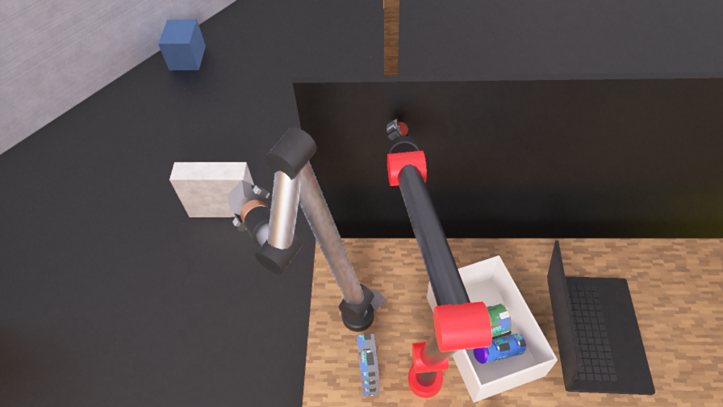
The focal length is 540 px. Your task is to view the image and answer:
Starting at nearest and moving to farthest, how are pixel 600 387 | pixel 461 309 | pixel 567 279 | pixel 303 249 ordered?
pixel 461 309 → pixel 600 387 → pixel 567 279 → pixel 303 249

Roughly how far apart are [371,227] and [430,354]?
0.789m

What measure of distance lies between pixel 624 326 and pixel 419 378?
57.8 cm

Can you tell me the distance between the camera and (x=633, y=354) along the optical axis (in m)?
1.381

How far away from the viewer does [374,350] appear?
123.9 cm

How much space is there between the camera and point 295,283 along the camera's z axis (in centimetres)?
258.5

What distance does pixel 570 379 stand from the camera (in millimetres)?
1268

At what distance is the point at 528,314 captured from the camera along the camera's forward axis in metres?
1.345

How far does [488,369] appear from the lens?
138.2 cm

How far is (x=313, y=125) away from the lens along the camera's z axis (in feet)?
4.577

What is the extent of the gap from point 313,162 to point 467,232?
60.3 centimetres

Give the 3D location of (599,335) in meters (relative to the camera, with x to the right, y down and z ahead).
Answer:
(0.623, 0.346, 1.413)

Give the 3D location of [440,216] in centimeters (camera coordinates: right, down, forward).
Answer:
(25.5, 4.3, 172.8)

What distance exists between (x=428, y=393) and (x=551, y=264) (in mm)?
474

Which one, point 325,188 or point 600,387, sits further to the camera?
point 325,188

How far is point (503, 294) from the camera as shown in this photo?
4.844ft

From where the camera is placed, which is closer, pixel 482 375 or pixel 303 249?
pixel 482 375
